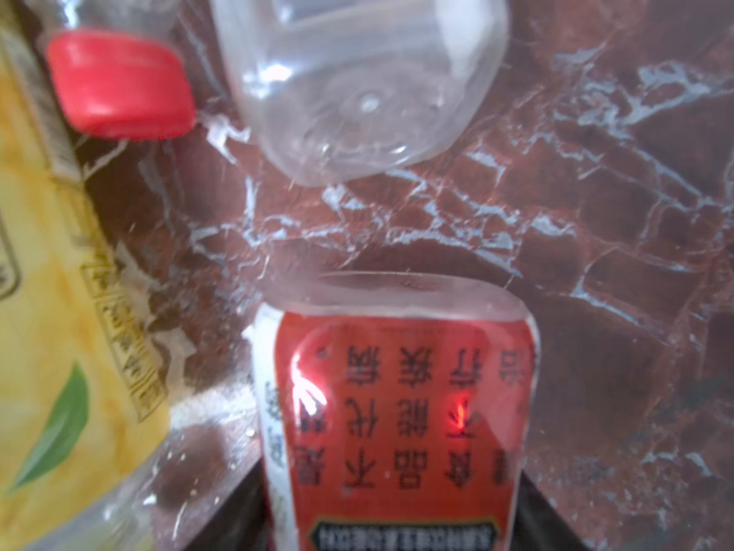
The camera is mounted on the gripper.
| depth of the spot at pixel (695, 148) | 11.7 centimetres |
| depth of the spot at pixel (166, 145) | 11.7 centimetres |
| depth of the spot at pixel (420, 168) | 11.8 centimetres |
